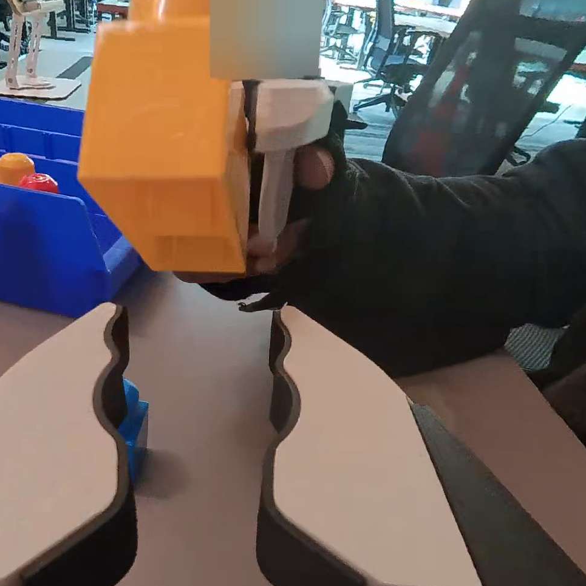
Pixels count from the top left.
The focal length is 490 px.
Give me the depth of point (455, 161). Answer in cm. 116.0 cm
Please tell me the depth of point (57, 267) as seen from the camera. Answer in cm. 32.5 cm
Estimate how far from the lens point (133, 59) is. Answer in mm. 105 mm
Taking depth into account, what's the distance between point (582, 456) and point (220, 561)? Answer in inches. 9.7 in
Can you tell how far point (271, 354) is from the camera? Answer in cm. 12.4 cm
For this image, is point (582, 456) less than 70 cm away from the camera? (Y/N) Y
